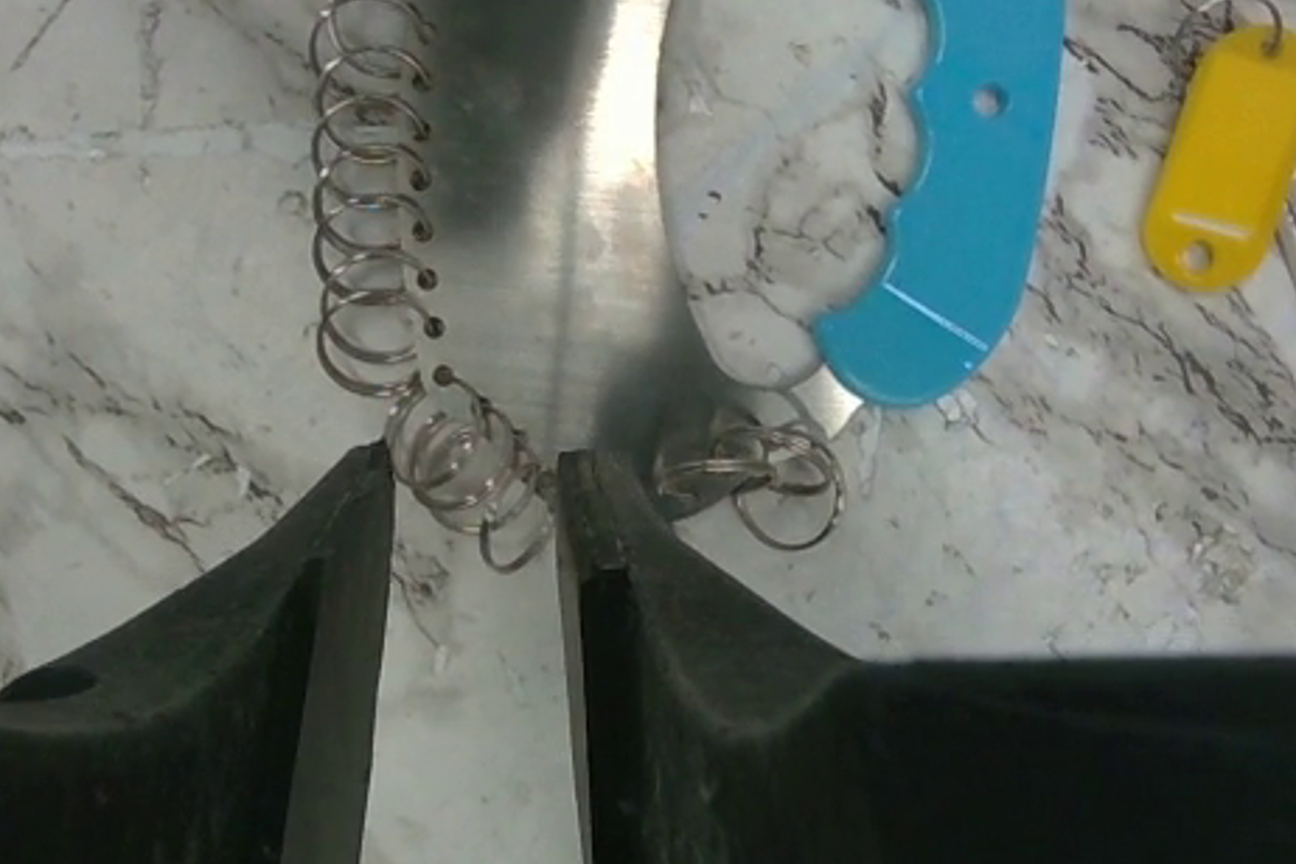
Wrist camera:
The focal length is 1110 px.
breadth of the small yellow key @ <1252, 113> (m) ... 0.02
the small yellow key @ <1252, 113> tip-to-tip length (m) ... 0.05
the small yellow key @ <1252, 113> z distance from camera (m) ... 0.20
